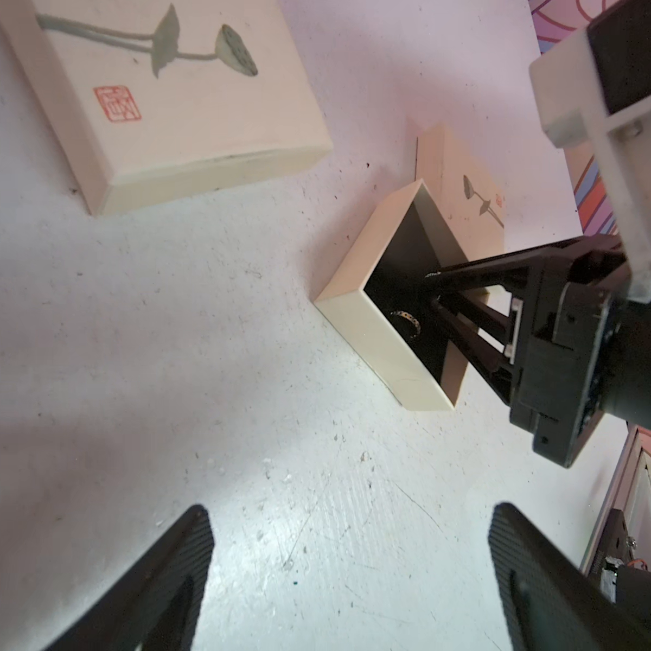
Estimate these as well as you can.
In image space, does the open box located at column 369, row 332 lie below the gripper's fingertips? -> no
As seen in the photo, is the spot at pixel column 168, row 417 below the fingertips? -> no
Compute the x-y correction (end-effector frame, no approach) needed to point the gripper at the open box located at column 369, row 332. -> right 9 mm; up 4 mm
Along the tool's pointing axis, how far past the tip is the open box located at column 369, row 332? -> 92 mm
